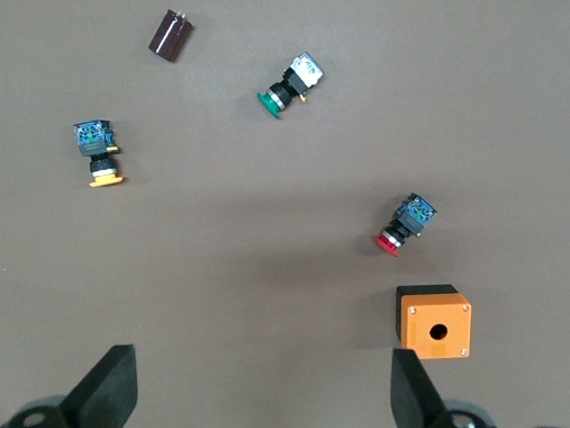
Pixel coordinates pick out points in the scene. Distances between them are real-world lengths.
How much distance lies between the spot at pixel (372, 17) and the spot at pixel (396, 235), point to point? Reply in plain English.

distance from the spot at pixel (372, 17) to the spot at pixel (396, 235) is roughly 0.266 m

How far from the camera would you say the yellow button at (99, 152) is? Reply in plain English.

The yellow button at (99, 152) is at a depth of 0.524 m.

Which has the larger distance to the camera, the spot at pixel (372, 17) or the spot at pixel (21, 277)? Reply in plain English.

Ranking the spot at pixel (372, 17) and the spot at pixel (21, 277) by depth, the farther comes out as the spot at pixel (21, 277).

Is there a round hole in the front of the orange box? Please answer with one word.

Yes

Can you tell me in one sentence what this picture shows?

A robot gripper's dark fingers are at the bottom of a view of a grey surface holding an orange box with a hole, three push-button parts with green, yellow and red ends, and a dark brown cylindrical component.

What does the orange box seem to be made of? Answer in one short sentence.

It seems to be made of plastic.

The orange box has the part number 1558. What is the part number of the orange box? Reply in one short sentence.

The orange box's part number is 1558.

